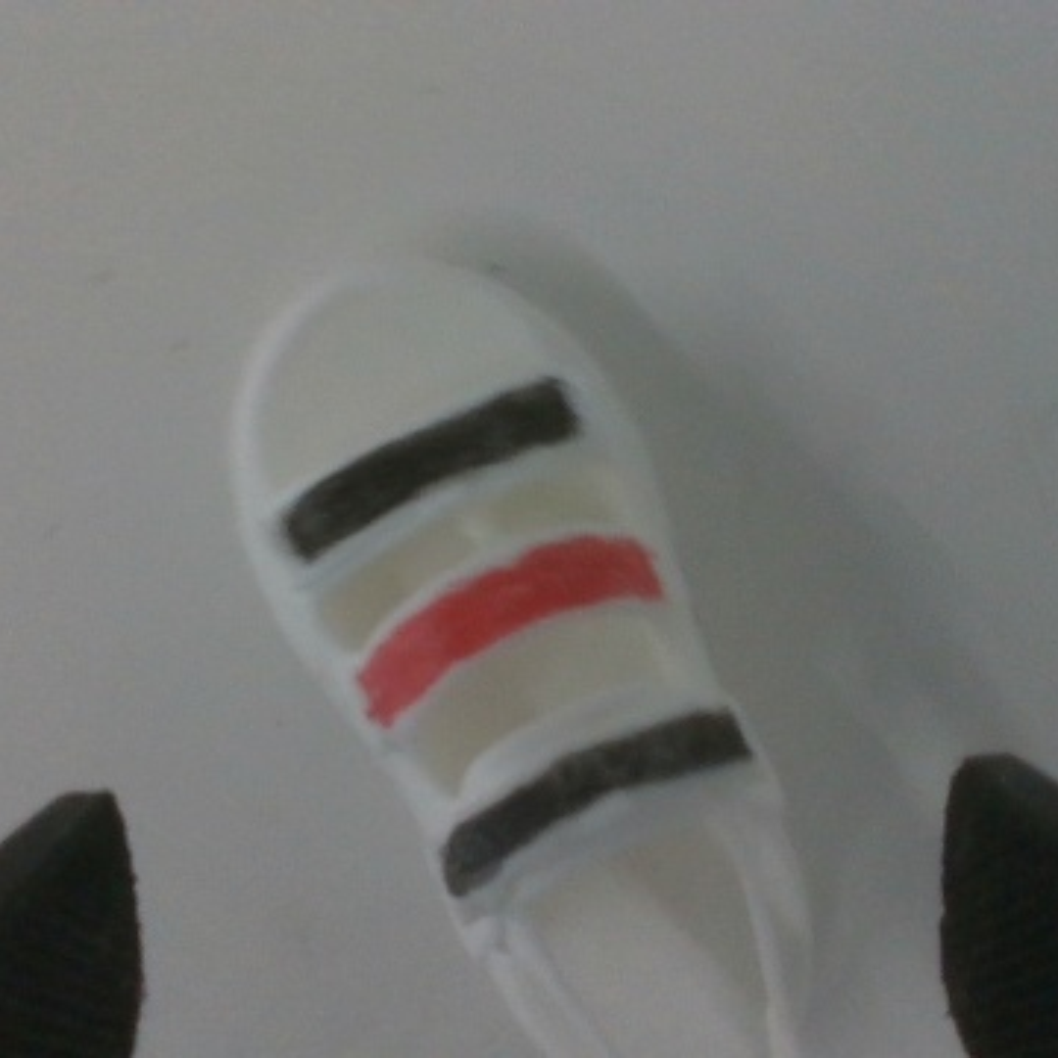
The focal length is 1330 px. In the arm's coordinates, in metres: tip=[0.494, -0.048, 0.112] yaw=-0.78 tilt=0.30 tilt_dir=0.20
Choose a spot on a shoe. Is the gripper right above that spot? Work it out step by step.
Shoe: pixel (512, 677)
Going straight down, the gripper lands at: (483, 741)
Offset right in the image ≈ 0.004 m
Offset up in the image ≈ 0.007 m
Image right, in the arm's axes = (cos(yaw), sin(yaw)) = (cos(-0.78), sin(-0.78)) = (0.711, -0.703)
Image up, in the arm's axes = (-sin(yaw), cos(yaw)) = (0.703, 0.711)
Move = offset right × image right + offset up × image up = 0.004 × (0.711, -0.703) + 0.007 × (0.703, 0.711) = (0.008, 0.002) m
Goal = tip + move = (0.494, -0.048) + (0.008, 0.002) = (0.502, -0.046) m
Distance to move = √(0.008² + 0.002²) = 0.008 m
Lined up (within 0.02 m)? 0.008 < 0.02, so yes
